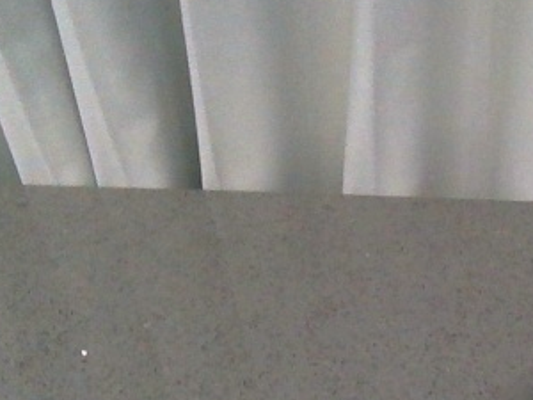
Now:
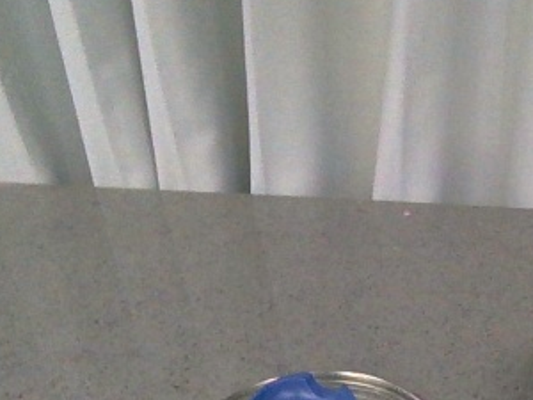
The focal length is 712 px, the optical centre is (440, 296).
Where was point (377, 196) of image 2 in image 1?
[348, 188]
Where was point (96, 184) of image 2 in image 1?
[23, 180]
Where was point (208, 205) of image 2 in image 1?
[152, 205]
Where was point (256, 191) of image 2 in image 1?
[208, 186]
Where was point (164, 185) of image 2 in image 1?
[101, 180]
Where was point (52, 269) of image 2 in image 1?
out of view
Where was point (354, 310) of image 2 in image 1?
[317, 338]
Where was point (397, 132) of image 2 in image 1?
[367, 117]
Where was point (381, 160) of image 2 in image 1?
[350, 150]
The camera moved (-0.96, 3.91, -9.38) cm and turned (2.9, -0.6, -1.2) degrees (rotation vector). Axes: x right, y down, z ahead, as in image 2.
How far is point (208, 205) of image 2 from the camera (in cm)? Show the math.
In image 1: (152, 205)
Lens distortion: small
Without the rotation = (152, 205) rotated by (-2.9, 0.6, 1.2) degrees = (164, 236)
Shift in x = 164 - 208 = -44 px
Pixels from centre = 164 - 440 = -276 px
Depth = (focal length * move right - pixels from centre * move ahead) / shift = (712 * (-0.96) - (-276) * (-9.38)) / (-44) = (-683.52 - 2588.88) / (-44) = -3272.4 / (-44) = 74.4 cm
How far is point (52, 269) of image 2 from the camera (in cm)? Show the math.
In image 1: out of view, so can't triangulate
Estimated depth ~ 61.8 cm
